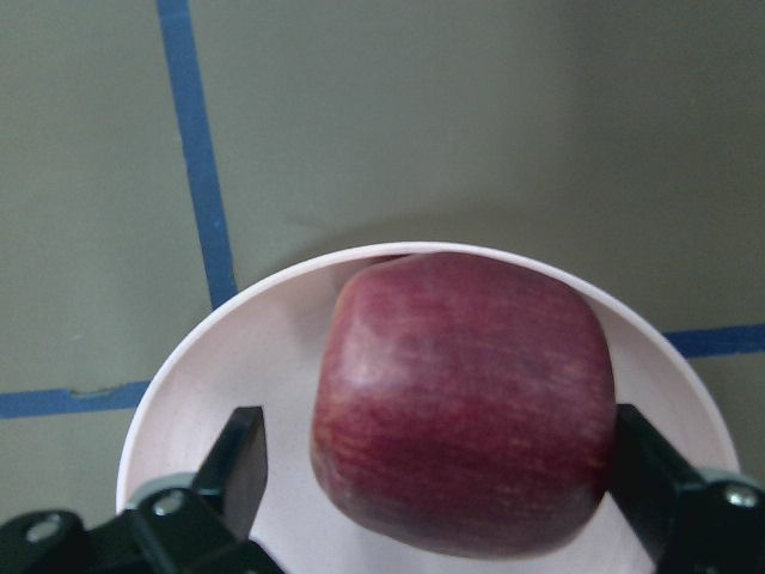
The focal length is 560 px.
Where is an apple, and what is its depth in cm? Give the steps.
Location: (463, 423)
Endpoints: (320, 381), (613, 429)
Size in the image = √((613 - 320)² + (429 - 381)²) = 297 px
Actual size ≈ 7.0 cm
Distance = focal length · actual size / size in the image = 560 · 7.0 / 297 = 13.2 cm
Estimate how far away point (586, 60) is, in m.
0.17
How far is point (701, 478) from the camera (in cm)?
10.9
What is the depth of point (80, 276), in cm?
19.1
